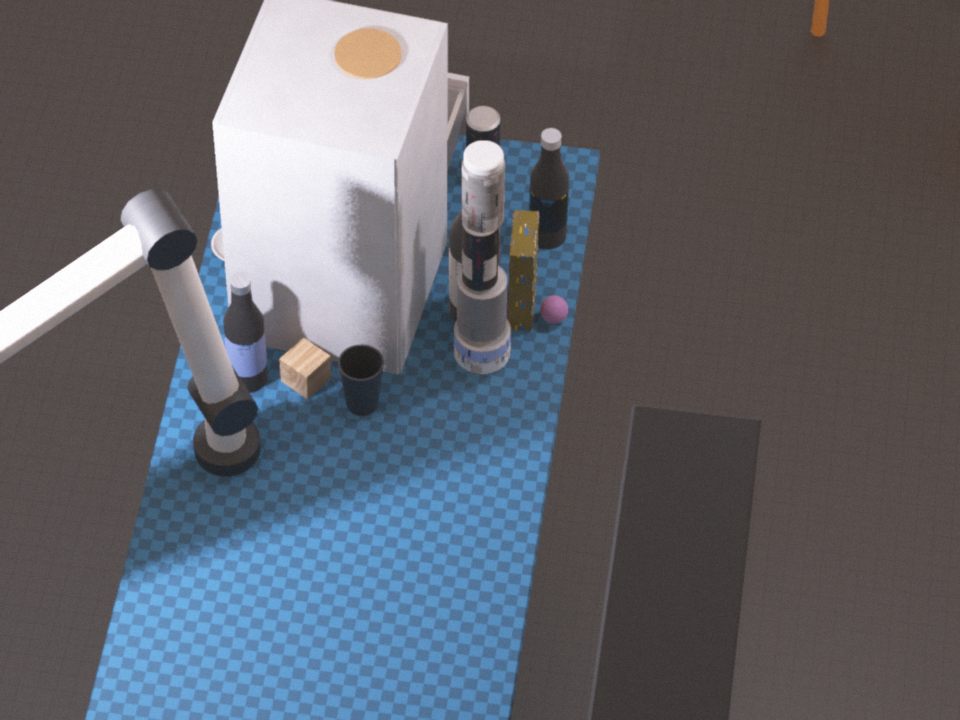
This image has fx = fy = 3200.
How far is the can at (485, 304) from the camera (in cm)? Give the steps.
Real size ≈ 7.2 cm
Edges: (457, 304), (506, 304)
Size in the image = 506 - 457 = 49 px
Depth = focal length · real size / size in the image = 3200 · 7.2 / 49 = 470.2 cm
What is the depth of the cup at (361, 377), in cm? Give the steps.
Real size ≈ 10.8 cm
Edges: (361, 344), (361, 415)
Size in the image = 415 - 344 = 71 px
Depth = focal length · real size / size in the image = 3200 · 10.8 / 71 = 486.8 cm
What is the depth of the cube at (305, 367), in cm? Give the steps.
Real size ≈ 7.3 cm
Edges: (287, 384), (323, 352)
Size in the image = √((323 - 287)² + (384 - 352)²) = 48 px
Depth = focal length · real size / size in the image = 3200 · 7.3 / 48 = 486.7 cm
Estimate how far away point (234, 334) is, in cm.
470.1
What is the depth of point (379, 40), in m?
4.588
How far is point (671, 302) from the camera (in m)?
5.886
